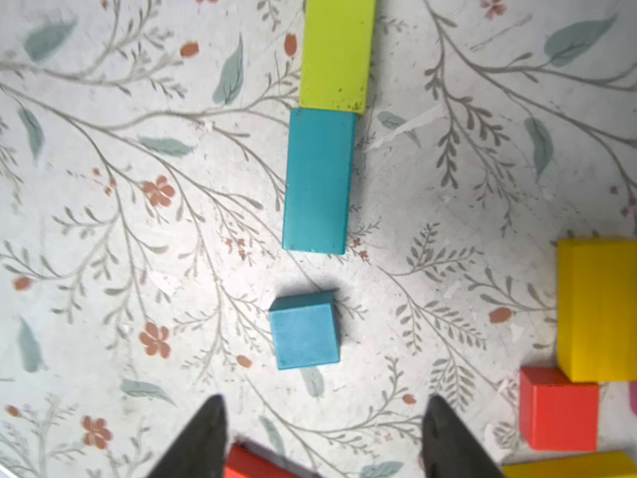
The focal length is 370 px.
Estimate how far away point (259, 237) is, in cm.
18.4
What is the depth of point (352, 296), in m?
0.18
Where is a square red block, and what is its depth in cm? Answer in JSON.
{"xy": [557, 402], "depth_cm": 16.7}
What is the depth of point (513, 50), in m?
0.17
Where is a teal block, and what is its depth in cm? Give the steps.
Location: (320, 129)
Edge pixels: (286, 178), (350, 184)
Apparent size = √((350 - 286)² + (184 - 178)²) = 64 px
Physical size ≈ 2.8 cm
Depth = focal length · physical size / apparent size = 370 · 2.8 / 64 = 16.2 cm
